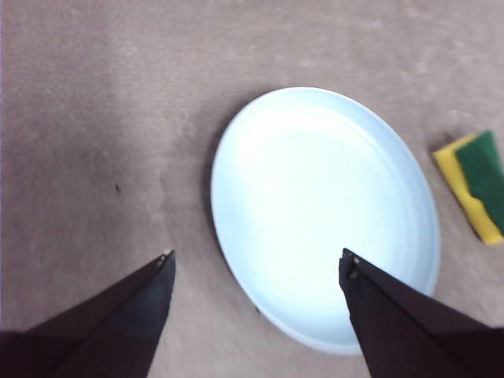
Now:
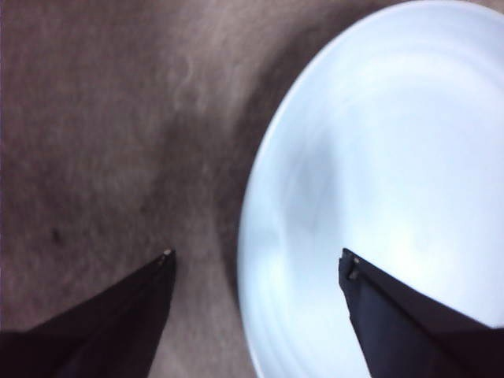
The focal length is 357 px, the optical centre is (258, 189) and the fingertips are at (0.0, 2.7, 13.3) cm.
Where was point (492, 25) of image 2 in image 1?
[349, 104]
